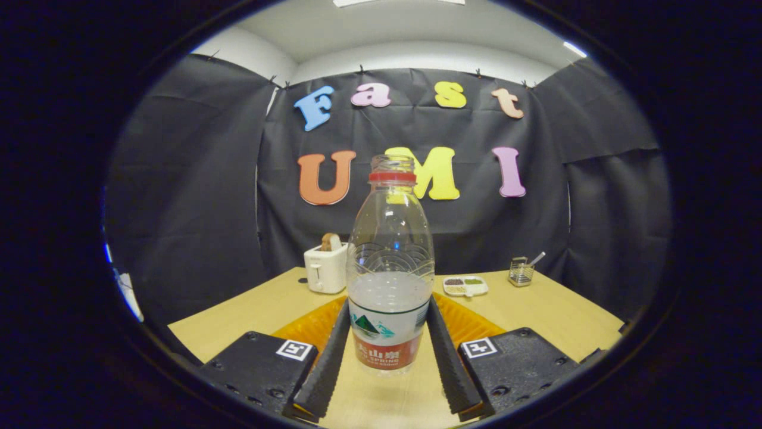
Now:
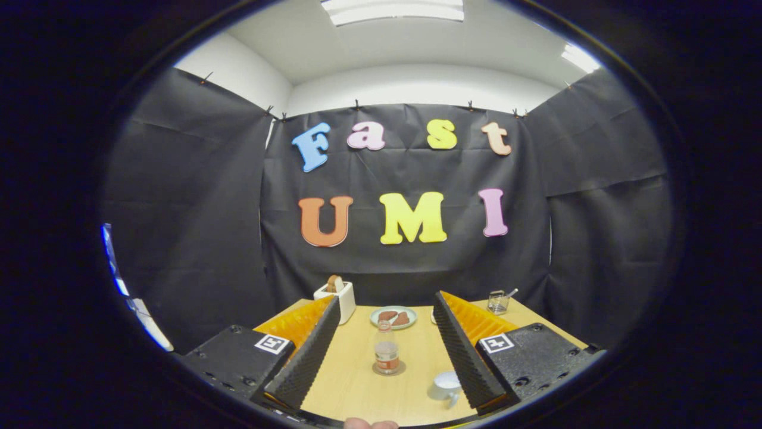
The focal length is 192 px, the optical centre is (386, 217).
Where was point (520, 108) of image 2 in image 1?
[528, 80]
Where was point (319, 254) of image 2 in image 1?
[317, 214]
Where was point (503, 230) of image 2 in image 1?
[521, 191]
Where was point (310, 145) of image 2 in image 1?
[313, 106]
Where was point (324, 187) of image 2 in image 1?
[326, 144]
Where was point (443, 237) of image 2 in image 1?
[455, 194]
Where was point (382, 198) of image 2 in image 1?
[388, 151]
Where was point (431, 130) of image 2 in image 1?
[439, 90]
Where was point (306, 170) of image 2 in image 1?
[308, 129]
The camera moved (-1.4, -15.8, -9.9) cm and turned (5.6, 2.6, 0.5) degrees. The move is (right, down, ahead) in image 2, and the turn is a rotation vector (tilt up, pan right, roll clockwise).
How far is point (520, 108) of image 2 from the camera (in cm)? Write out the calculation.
Match in image 1: (528, 80)
Lens distortion: too large to triangulate
Depth by eye ≈ 107.7 cm
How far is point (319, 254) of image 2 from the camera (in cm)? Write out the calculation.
Match in image 1: (317, 214)
Lens distortion: too large to triangulate
Depth by eye ≈ 97.5 cm
